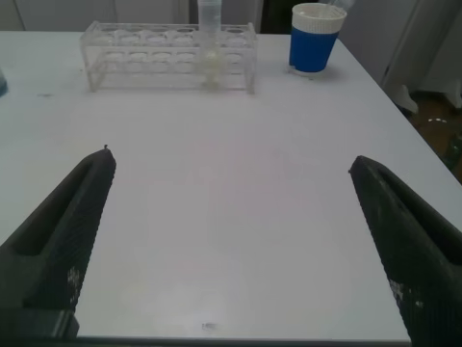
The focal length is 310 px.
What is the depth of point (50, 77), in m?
0.485
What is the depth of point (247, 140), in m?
0.370
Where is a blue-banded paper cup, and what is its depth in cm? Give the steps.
Position in the image: (315, 29)
Edges: (291, 38), (334, 41)
Size in pixels = √((334 − 291)² + (41 − 38)²) = 43 px
Real size ≈ 6.2 cm
Distance = focal length × real size ÷ size in pixels = 310 × 6.2 ÷ 43 = 44.7 cm
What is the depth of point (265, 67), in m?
0.515
